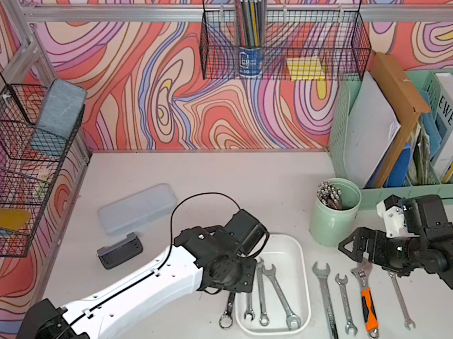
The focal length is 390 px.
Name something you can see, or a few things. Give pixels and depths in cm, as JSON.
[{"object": "small chrome open wrench", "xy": [351, 327], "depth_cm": 87.8}, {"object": "orange handled adjustable wrench", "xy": [368, 306], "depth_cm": 89.7}, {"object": "thin chrome wrench", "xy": [408, 322], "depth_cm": 88.1}, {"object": "orange brown folder", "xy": [405, 105], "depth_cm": 86.7}, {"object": "green ceramic pen cup", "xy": [334, 217], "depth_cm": 93.6}, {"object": "grey blue sponge", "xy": [63, 104], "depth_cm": 82.0}]
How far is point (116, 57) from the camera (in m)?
1.017
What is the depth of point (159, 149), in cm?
126.1
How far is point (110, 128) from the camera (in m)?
1.192
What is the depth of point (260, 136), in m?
1.228
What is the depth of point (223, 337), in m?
0.877
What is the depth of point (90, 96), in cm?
110.4
